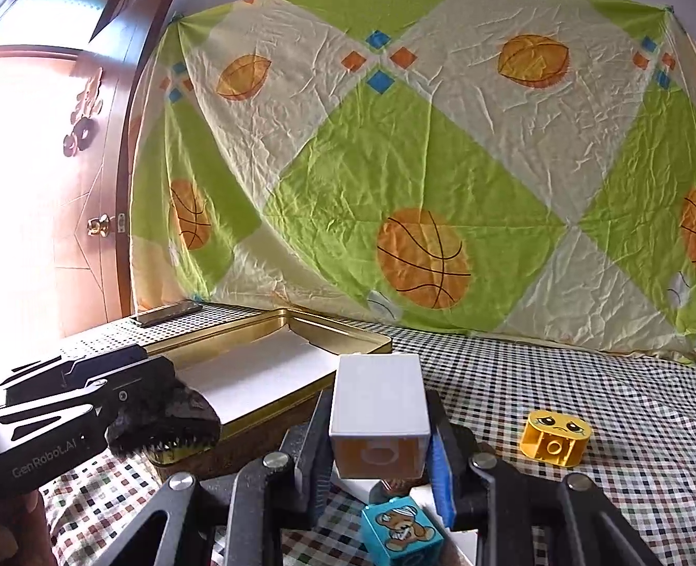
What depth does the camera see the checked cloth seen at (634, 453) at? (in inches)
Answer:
6.9 in
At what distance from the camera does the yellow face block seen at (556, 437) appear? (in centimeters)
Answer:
19.7 cm
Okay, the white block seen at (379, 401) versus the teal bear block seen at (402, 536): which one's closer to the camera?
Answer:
the white block
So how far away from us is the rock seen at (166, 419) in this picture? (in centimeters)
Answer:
13.9 cm
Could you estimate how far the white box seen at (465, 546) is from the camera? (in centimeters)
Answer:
11.3 cm
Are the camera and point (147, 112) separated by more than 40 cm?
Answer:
yes
